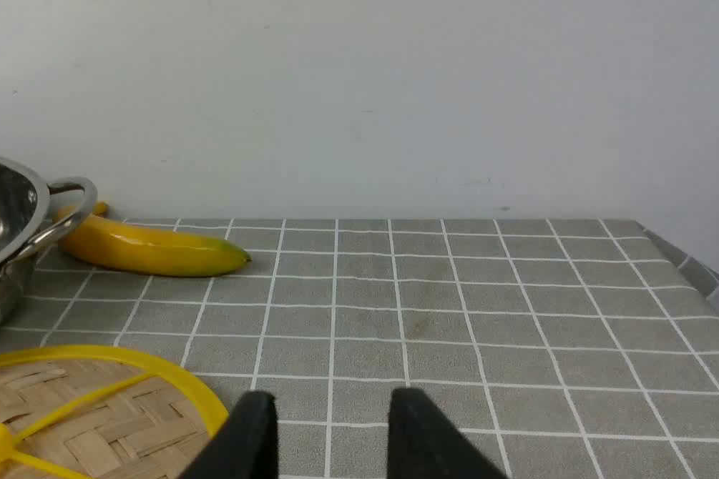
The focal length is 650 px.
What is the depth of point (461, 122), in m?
0.56
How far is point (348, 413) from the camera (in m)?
0.38
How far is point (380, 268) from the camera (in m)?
0.52
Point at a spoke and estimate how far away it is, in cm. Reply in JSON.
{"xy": [112, 388], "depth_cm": 35.6}
